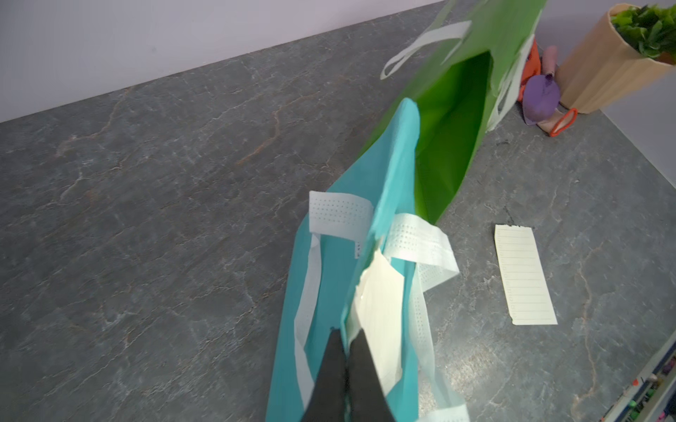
Let me know the depth of the spot at (393,176).
(A) 20.4 centimetres
(B) 9.8 centimetres
(B) 9.8 centimetres
Checking: how far is the spot at (235,179) from the loose receipt at pixel (523,273)?
(A) 44.5 centimetres
(B) 81.9 centimetres
(C) 24.2 centimetres
(D) 13.1 centimetres
(A) 44.5 centimetres
What depth does the camera see the loose receipt at pixel (523,273) at?
(A) 35.2 centimetres
(B) 16.8 centimetres
(A) 35.2 centimetres
